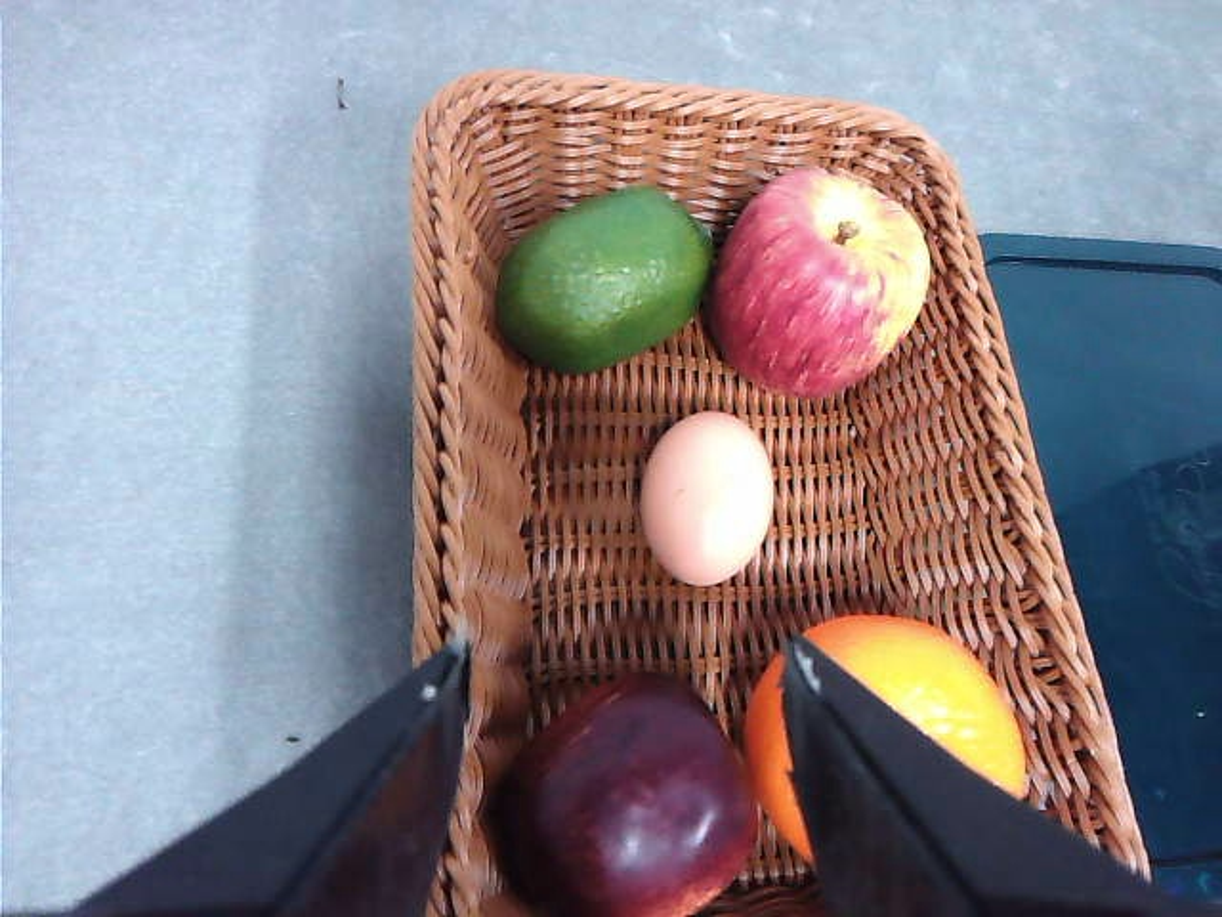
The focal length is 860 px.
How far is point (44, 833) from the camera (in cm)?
24.6
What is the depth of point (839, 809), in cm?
10.0
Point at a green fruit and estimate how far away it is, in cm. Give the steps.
Pixel: (602, 277)
Edges: (501, 332), (704, 230)
Span in pixels = √((704 − 501)² + (332 − 230)²) = 227 px
Actual span ≈ 7.8 cm
Depth = focal length × actual span / span in pixels = 860 × 7.8 / 227 = 29.6 cm
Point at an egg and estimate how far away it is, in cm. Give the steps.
Pixel: (707, 497)
Edges: (707, 411), (707, 585)
Span in pixels = 585 − 411 = 174 px
Actual span ≈ 5.9 cm
Depth = focal length × actual span / span in pixels = 860 × 5.9 / 174 = 29.2 cm
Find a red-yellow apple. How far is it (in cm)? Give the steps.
Pixel: (818, 281)
Edges: (753, 380), (879, 191)
Span in pixels = √((879 − 753)² + (380 − 191)²) = 227 px
Actual span ≈ 7.7 cm
Depth = focal length × actual span / span in pixels = 860 × 7.7 / 227 = 29.2 cm
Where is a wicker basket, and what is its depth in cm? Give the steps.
Pixel: (449, 381)
Edges: (412, 498), (1035, 457)
Span in pixels = √((1035 − 412)² + (498 − 457)²) = 624 px
Actual span ≈ 19.9 cm
Depth = focal length × actual span / span in pixels = 860 × 19.9 / 624 = 27.4 cm
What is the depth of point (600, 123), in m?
0.311
